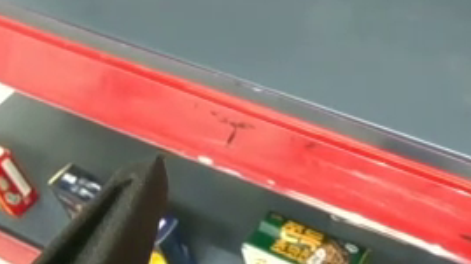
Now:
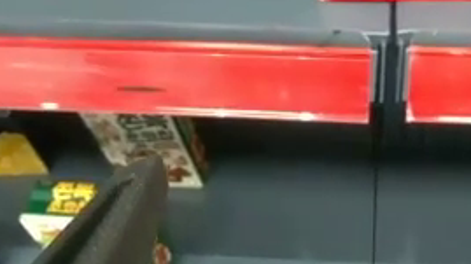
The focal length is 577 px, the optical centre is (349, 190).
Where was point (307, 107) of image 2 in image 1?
out of view
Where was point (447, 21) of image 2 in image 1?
out of view
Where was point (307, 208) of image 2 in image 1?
out of view
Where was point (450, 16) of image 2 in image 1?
out of view
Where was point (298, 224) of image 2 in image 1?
out of view
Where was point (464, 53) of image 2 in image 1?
out of view
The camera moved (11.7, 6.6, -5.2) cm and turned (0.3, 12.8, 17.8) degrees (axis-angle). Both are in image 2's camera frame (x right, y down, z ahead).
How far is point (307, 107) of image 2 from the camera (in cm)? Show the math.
Same point in image 1: out of view, so can't triangulate
Estimated depth ≈ 31.6 cm
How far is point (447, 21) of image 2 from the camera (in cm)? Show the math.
Same point in image 1: out of view, so can't triangulate
Estimated depth ≈ 28.9 cm
